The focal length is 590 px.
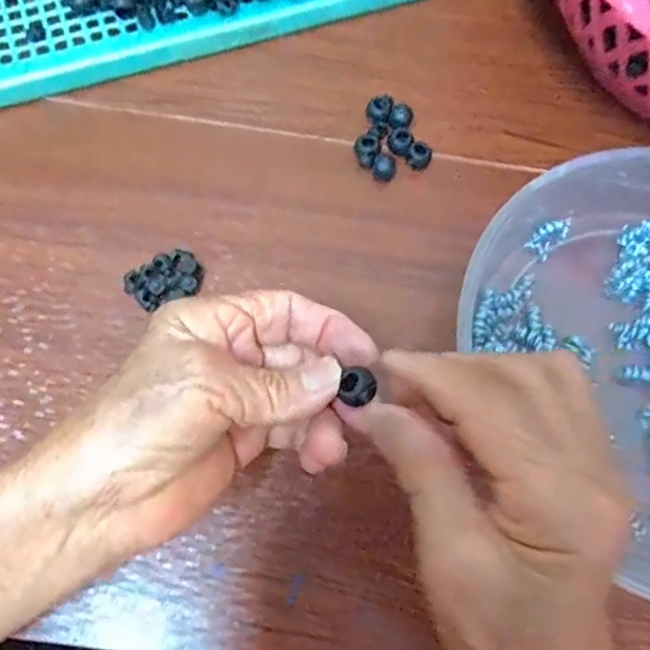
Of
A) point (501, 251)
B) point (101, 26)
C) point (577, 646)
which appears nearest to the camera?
point (577, 646)

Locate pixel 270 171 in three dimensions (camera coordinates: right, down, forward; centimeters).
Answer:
(-3.3, -9.3, 35.7)

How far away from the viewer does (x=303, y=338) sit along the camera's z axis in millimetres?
242

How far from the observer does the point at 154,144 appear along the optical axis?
0.355 m

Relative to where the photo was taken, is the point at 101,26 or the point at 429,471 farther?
the point at 101,26

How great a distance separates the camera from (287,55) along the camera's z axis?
379 millimetres

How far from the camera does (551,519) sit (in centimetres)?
16.2

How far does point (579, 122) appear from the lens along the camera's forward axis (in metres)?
0.367

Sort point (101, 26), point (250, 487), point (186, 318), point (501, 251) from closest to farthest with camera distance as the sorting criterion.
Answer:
point (186, 318) < point (250, 487) < point (501, 251) < point (101, 26)

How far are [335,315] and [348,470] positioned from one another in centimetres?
9.7

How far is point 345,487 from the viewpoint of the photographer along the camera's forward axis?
0.296 m

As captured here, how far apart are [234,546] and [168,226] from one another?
18.0 cm

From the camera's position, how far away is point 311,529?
29.4 cm

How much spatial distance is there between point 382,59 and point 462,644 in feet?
1.124

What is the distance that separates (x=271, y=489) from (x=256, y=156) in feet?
0.641

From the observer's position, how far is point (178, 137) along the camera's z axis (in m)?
0.355

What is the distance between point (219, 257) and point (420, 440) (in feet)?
0.607

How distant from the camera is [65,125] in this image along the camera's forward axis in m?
0.352

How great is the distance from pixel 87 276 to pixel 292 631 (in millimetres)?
214

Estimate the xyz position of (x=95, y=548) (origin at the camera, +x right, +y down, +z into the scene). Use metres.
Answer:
(-0.077, 0.075, 0.198)

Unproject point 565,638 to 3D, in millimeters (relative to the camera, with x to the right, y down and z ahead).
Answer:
(69, 90, 169)

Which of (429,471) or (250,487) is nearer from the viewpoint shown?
(429,471)

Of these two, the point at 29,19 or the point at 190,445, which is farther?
the point at 29,19
